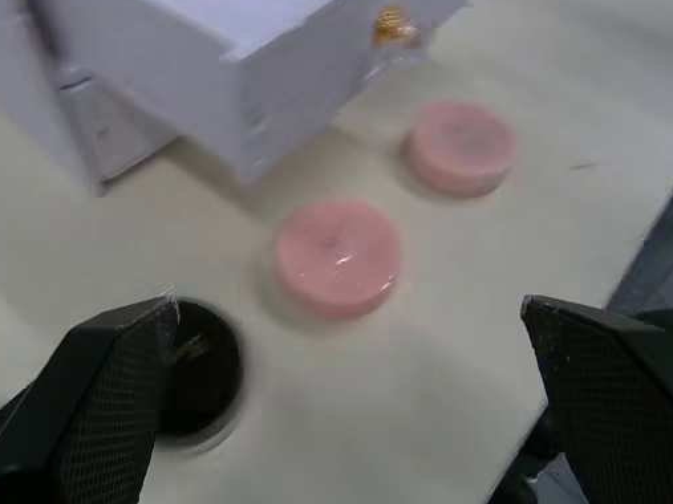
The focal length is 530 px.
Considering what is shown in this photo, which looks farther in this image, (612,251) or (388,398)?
(612,251)

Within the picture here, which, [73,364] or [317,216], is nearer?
[73,364]

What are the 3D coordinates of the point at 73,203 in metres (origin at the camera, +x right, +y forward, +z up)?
(-0.127, 0.246, 0.024)

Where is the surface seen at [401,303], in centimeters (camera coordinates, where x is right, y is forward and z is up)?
(2.7, 22.7, -2.2)

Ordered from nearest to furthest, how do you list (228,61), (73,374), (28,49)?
(73,374)
(228,61)
(28,49)

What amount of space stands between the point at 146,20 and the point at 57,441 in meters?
0.134

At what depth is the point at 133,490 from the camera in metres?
0.075

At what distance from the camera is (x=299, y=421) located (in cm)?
19.4

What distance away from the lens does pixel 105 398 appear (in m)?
0.066

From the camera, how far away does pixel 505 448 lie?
194 mm

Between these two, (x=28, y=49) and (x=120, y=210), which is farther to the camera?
(x=120, y=210)

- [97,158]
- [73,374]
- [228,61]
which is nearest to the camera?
[73,374]

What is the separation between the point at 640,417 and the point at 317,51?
0.127 metres

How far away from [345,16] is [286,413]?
0.453ft

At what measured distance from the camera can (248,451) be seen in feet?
0.610

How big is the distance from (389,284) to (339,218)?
40 millimetres

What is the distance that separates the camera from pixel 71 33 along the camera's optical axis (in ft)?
0.576

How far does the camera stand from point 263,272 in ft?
0.760

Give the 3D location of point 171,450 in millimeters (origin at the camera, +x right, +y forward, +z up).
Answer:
(-59, 184, -71)

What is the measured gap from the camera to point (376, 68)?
19.3 cm

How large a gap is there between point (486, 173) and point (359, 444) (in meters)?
0.146

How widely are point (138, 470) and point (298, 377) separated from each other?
129 mm

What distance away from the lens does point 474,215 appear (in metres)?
0.259
